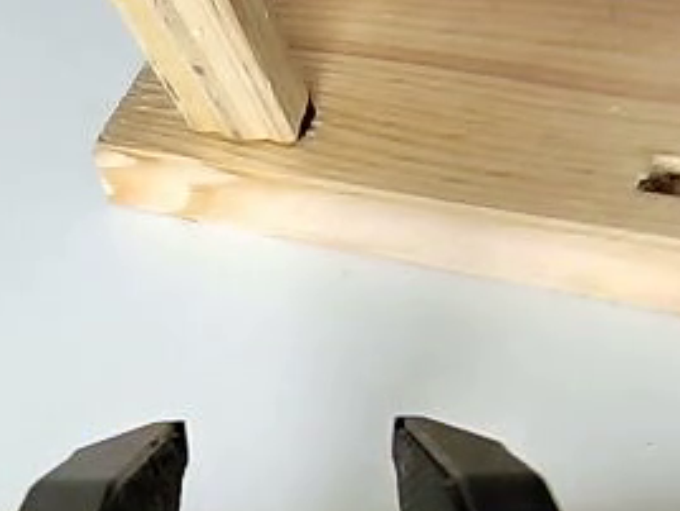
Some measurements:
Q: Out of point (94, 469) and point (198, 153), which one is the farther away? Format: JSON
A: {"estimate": "point (198, 153)"}
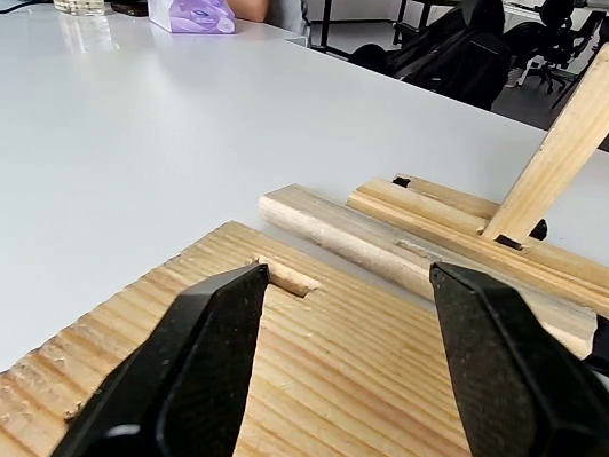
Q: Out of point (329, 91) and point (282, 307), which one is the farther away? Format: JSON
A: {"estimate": "point (329, 91)"}
